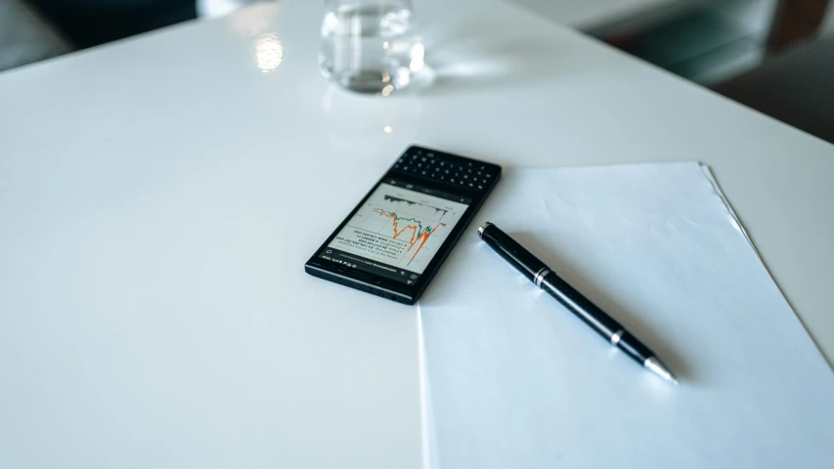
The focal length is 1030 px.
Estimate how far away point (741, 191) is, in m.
0.655
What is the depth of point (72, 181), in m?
0.670
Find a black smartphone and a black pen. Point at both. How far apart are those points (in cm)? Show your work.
Black smartphone: at (406, 225), depth ≈ 61.9 cm
Black pen: at (572, 298), depth ≈ 56.6 cm
Offset in the image plane ≈ 10.1 cm
Depth offset = 61.9 - 56.6 = 5.3 cm
Distance = √(offset in the image plane² + depth offset²) = √(10.1² + 5.3²) = 11.4 cm
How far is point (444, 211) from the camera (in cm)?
63.0
